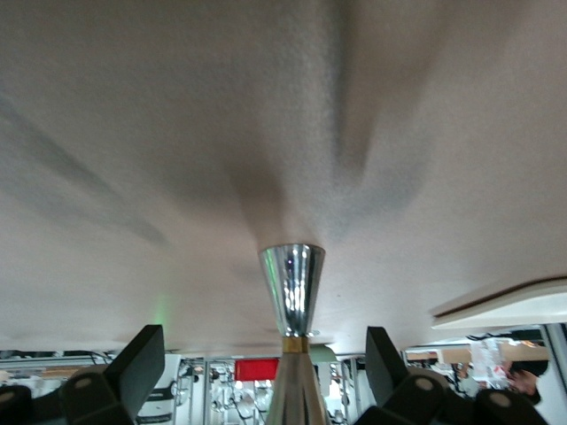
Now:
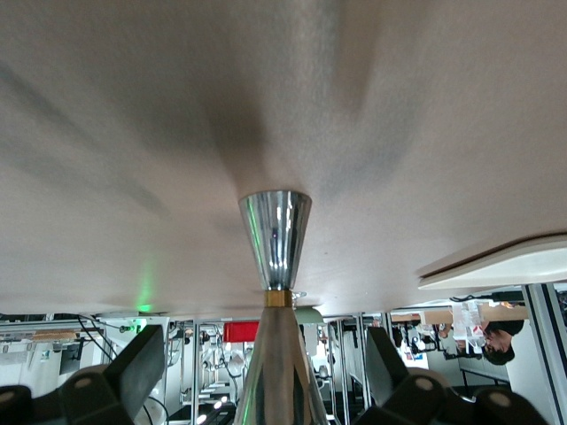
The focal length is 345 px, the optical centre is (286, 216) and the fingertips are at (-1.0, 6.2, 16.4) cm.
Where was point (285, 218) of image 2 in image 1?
[301, 269]
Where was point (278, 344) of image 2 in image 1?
[296, 389]
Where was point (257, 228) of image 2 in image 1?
[275, 279]
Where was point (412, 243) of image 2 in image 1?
[422, 285]
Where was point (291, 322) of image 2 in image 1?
[308, 367]
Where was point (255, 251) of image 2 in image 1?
[274, 299]
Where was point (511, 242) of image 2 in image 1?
[523, 283]
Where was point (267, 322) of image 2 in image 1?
[285, 367]
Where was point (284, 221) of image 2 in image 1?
[300, 272]
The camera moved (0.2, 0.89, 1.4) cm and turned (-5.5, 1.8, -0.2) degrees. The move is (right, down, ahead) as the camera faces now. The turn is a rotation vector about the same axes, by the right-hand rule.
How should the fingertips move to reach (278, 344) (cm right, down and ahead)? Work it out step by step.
Match in image 1: (296, 389)
Lens distortion: small
Without the rotation = (296, 389) rotated by (5.5, -1.8, 0.2) degrees = (284, 349)
Parallax in x = 284 − 278 = 6 px, too small to triangulate
Depth by eye ≈ 15.5 cm
Right of the camera = (x − centre x) × depth ÷ focal length = (278 − 286) × 15.5 ÷ 345 = -0.4 cm
Down from the camera = (y − centre y) × depth ÷ focal length = (344 − 216) × 15.5 ÷ 345 = 5.8 cm
Offset = (right, down, depth) − fingertips = (-0.4, 5.8, 15.5) − (-1.0, 6.2, 16.4) = (0.6, -0.4, -0.9) cm
Between the fingers? yes
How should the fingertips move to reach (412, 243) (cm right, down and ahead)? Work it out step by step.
Match in image 1: (422, 285)
Lens distortion: small
Without the rotation = (422, 285) rotated by (5.5, -1.8, 0.2) degrees = (408, 251)
Parallax in y = 251 − 243 = 8 px, too small to triangulate
Depth by eye ≈ 29.7 cm
Right of the camera = (x − centre x) × depth ÷ focal length = (412 − 286) × 29.7 ÷ 345 = 10.8 cm
Down from the camera = (y − centre y) × depth ÷ focal length = (243 − 216) × 29.7 ÷ 345 = 2.3 cm
Offset = (right, down, depth) − fingertips = (10.8, 2.3, 29.7) − (-1.0, 6.2, 16.4) = (11.8, -3.9, 13.3) cm
Between the fingers? no
